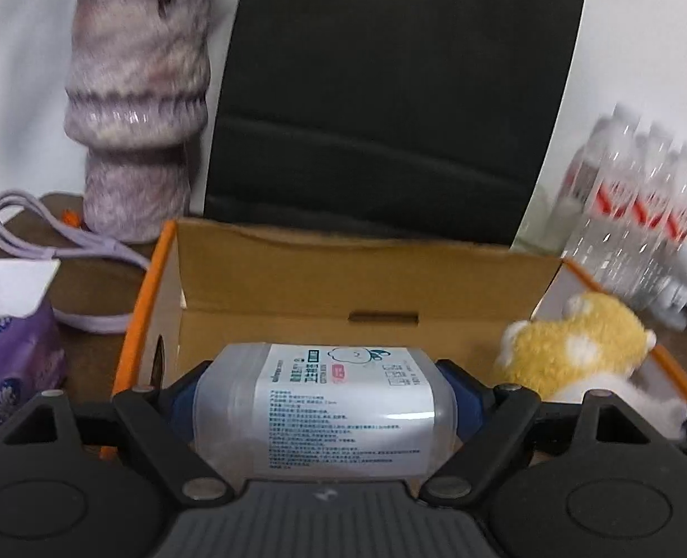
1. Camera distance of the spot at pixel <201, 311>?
28.5 centimetres.
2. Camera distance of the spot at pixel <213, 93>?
35.7 centimetres.
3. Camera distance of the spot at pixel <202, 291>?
27.7 centimetres.
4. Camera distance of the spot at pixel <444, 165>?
30.6 centimetres.
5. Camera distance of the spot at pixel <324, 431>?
10.9 centimetres.
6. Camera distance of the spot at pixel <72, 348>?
23.0 centimetres.
